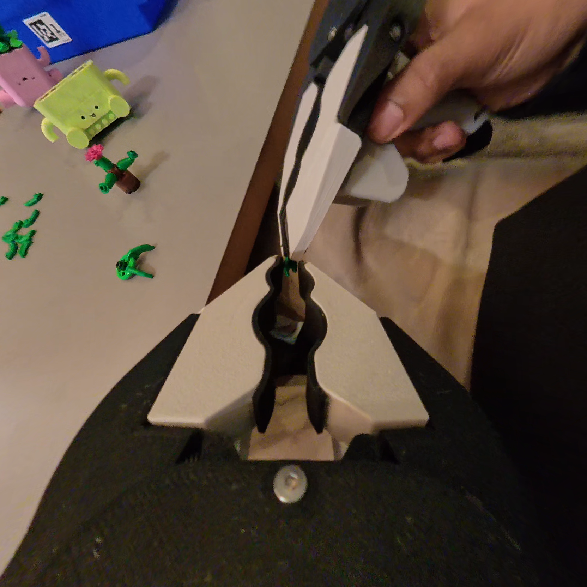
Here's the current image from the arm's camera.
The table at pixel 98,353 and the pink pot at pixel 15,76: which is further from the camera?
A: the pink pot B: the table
A
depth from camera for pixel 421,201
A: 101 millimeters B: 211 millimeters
B
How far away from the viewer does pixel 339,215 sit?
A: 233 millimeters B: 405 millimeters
A
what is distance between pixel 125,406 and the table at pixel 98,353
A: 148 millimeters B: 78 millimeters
A
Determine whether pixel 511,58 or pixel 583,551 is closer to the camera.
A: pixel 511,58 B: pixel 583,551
B
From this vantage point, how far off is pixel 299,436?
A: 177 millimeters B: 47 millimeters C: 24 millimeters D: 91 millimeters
A
